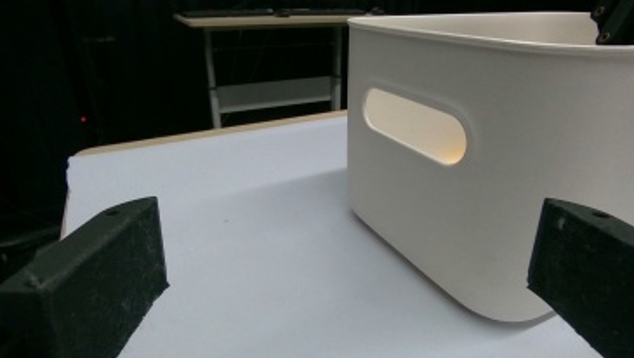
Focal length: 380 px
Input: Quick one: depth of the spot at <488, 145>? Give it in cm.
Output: about 17.3 cm
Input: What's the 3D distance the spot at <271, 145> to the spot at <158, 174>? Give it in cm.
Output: about 13.6 cm
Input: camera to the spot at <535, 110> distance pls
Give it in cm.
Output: about 15.4 cm
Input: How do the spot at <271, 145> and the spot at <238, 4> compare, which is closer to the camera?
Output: the spot at <271, 145>
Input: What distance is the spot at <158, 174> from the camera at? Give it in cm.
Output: about 39.3 cm
